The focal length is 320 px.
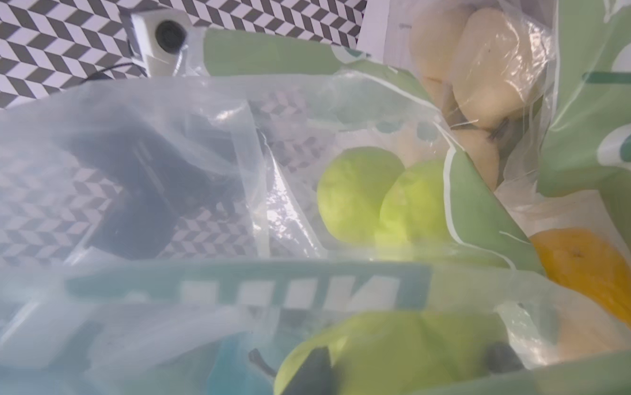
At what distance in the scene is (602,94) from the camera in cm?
10.5

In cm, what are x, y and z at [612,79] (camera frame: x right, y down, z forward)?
(11.5, -4.3, 10.0)

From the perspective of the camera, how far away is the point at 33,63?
21.80 inches

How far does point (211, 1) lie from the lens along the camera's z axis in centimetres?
56.2

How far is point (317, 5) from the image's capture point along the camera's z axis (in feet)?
1.950

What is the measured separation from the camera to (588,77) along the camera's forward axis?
11.0 centimetres

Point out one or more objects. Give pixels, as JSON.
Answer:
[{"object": "pear", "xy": [403, 357]}]

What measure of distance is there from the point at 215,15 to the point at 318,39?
179mm

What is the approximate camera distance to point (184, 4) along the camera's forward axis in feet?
1.828

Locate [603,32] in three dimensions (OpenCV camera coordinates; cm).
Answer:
(11.5, -6.2, 10.3)

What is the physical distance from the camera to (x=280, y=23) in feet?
1.957

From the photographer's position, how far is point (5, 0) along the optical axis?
52.0 centimetres

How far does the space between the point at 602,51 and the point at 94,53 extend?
0.655 metres
